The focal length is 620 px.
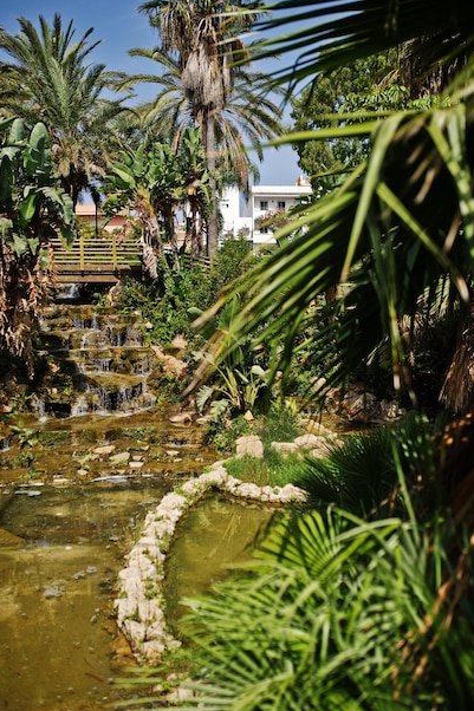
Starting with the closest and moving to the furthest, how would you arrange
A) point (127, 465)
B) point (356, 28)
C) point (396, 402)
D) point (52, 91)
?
point (356, 28) < point (127, 465) < point (396, 402) < point (52, 91)

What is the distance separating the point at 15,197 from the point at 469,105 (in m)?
12.3

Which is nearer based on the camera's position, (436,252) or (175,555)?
(436,252)

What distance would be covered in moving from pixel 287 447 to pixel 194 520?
8.50 feet

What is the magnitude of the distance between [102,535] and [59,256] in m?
16.5

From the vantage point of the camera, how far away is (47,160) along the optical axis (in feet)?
41.1

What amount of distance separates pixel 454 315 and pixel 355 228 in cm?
224

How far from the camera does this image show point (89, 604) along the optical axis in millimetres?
5938

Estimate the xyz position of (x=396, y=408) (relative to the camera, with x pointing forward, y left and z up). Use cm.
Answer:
(1359, -347, -115)

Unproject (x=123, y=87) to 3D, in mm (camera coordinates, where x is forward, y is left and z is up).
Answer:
(24575, 4461, 10523)

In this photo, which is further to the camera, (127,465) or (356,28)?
(127,465)

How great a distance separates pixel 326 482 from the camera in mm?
3732

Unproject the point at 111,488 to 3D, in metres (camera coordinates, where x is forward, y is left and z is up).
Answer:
(10.03, 2.02, -2.14)

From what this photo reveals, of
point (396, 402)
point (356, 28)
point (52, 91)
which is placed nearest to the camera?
point (356, 28)

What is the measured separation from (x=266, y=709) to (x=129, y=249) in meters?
22.2

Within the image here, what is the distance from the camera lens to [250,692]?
78.5 inches

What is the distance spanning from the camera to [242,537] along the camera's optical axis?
24.8 feet

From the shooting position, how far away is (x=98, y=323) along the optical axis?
63.2 ft

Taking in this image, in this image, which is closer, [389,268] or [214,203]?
[389,268]

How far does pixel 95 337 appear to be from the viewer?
59.5 ft

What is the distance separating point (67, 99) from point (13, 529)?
20918 millimetres

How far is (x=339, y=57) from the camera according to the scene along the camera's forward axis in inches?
100.0

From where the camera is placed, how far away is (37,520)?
8563mm
